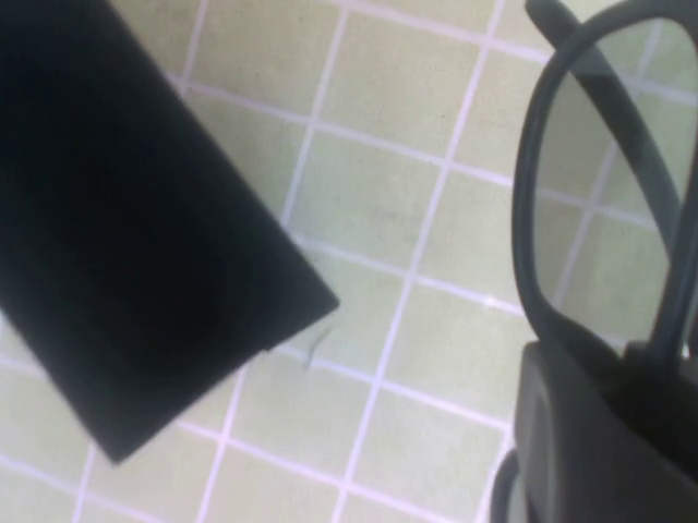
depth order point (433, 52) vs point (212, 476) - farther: point (212, 476)
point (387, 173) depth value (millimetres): 240
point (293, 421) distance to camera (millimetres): 255
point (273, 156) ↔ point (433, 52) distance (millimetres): 68
